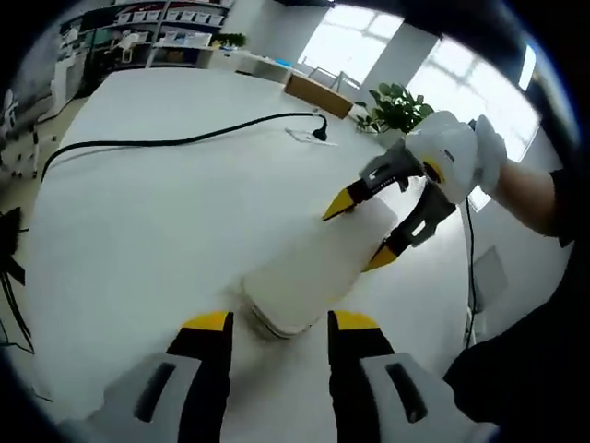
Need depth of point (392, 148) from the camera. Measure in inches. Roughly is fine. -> 7
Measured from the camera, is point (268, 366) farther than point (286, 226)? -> No.
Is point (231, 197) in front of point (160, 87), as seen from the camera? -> Yes.
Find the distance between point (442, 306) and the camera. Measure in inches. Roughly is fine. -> 10
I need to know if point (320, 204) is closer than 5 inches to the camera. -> No.
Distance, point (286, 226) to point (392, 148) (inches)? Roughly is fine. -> 6
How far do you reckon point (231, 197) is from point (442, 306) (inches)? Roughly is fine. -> 15
